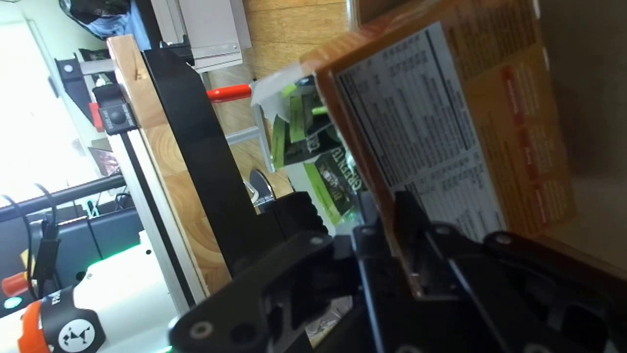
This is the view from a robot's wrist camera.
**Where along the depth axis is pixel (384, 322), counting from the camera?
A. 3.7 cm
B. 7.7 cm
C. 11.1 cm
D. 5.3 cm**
B

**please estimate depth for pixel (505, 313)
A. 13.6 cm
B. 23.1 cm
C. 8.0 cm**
C

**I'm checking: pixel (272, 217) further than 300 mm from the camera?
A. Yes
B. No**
A

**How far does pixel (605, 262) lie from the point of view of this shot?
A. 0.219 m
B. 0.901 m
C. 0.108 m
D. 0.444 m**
A

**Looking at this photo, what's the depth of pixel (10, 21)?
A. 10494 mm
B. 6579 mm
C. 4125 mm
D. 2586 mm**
D

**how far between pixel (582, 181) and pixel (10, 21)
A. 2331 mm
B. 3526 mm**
B

